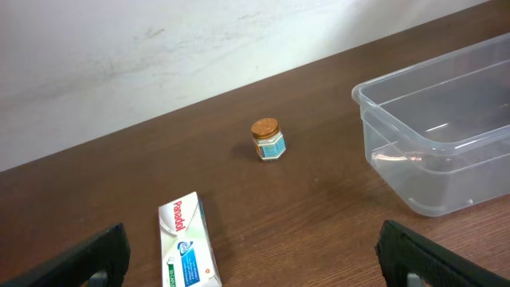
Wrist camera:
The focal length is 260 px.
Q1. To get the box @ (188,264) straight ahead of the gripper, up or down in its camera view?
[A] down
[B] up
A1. [A] down

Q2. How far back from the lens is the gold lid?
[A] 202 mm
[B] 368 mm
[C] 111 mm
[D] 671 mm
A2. [B] 368 mm

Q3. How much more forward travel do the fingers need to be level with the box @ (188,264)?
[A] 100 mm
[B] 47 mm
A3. [A] 100 mm

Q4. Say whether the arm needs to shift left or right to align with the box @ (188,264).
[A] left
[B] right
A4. [A] left

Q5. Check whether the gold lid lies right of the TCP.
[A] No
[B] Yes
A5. [B] Yes

